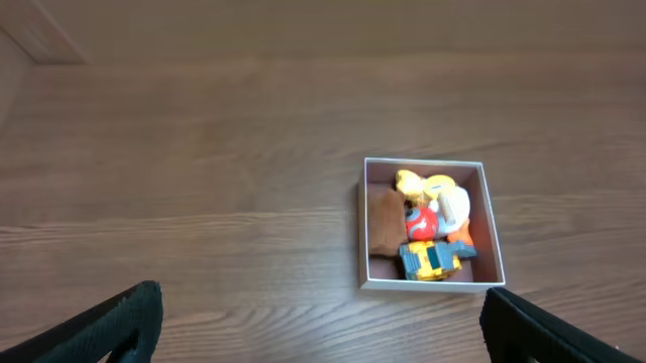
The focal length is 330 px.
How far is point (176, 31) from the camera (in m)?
0.66
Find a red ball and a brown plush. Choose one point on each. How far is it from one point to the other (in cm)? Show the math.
Red ball: at (422, 223), depth ≈ 49.8 cm
Brown plush: at (387, 225), depth ≈ 48.5 cm
Difference in the image plane ≈ 5.6 cm
Depth difference = 49.8 − 48.5 = 1.3 cm
Straight-line distance = √(difference in the image plane² + depth difference²) = √(5.6² + 1.3²) = 5.7 cm
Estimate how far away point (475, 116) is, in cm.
67.5
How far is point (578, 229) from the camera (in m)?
0.58
